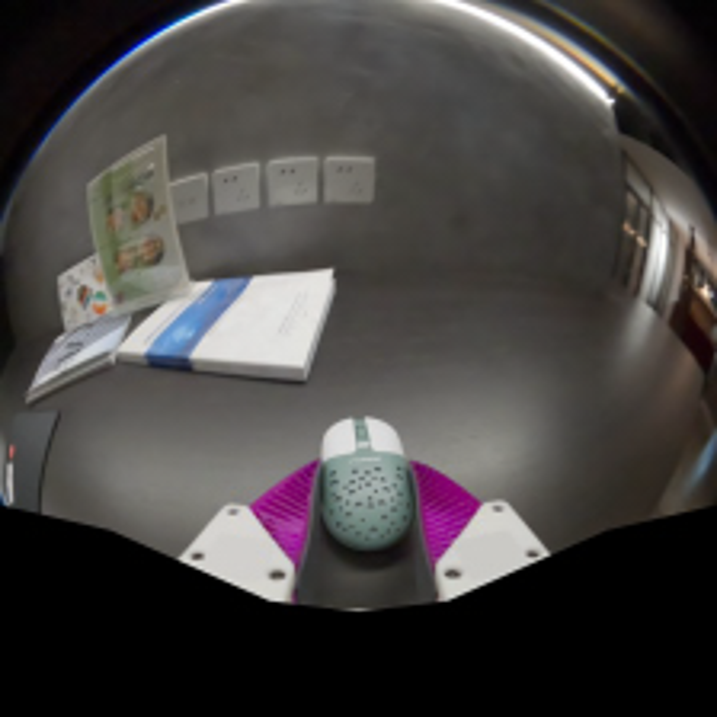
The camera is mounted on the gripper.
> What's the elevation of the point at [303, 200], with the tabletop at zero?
~0.153 m
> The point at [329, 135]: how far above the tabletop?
~0.279 m
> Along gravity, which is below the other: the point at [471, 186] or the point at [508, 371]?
The point at [508, 371]
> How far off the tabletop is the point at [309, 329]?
~0.025 m
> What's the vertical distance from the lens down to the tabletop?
~0.201 m
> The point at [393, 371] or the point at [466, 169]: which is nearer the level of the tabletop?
The point at [393, 371]
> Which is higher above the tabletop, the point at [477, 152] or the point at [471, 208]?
The point at [477, 152]
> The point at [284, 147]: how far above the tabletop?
~0.260 m
